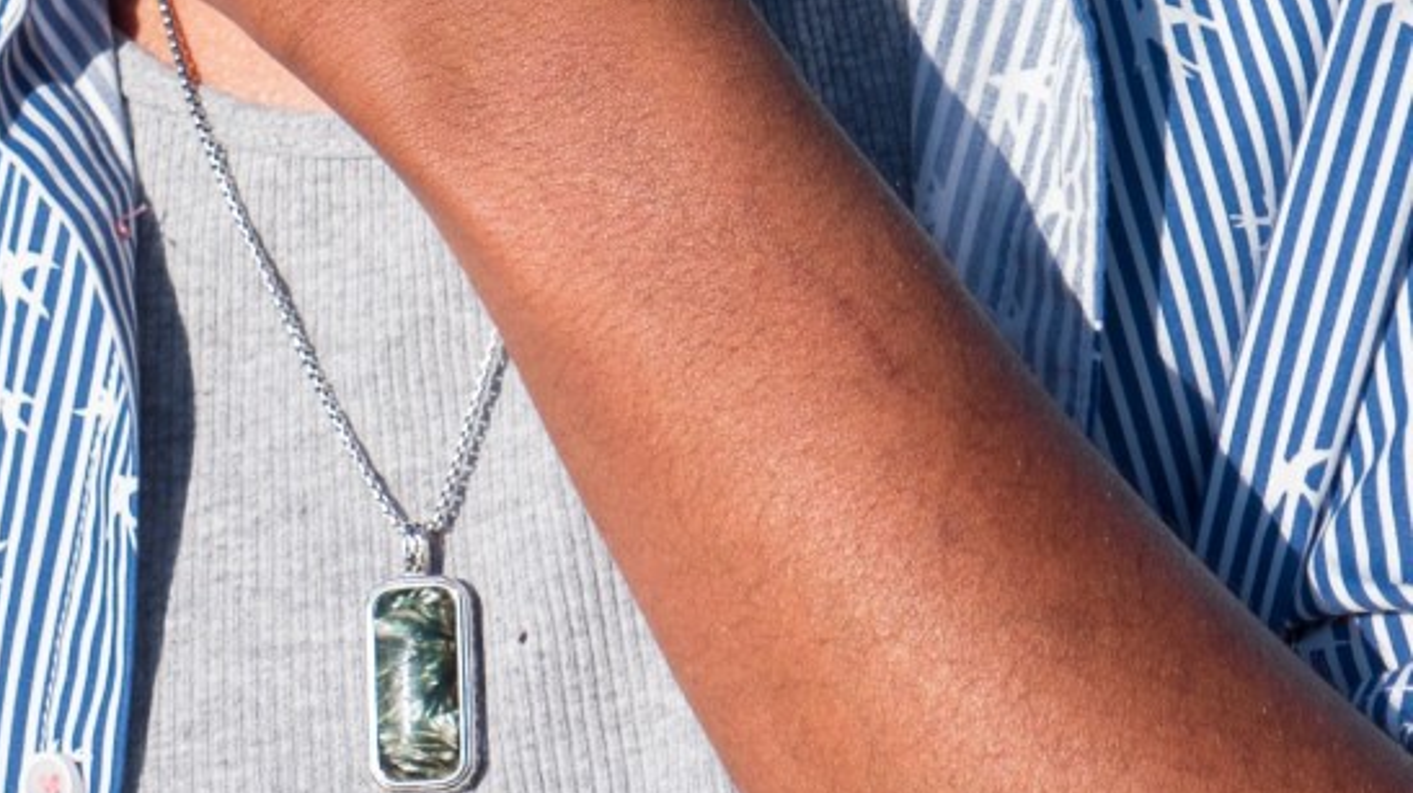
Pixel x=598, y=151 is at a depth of 23 in.
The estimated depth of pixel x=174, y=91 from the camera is 29 in.
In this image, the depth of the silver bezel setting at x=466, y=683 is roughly 26 in.
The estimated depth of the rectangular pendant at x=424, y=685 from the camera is 26 in.
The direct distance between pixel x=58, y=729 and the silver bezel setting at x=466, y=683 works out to 3 in.
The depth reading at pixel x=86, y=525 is 27 in.
